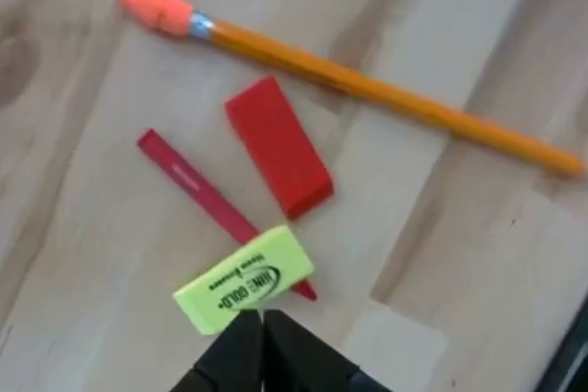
Would you mind estimating how wide the red eraser at column 259, row 111 is (mm)?
21
Would you mind estimating how wide the yellow-green eraser at column 269, row 264 is (mm)?
21
Estimate the camera's range to the red eraser at column 259, row 111. [mm]
164
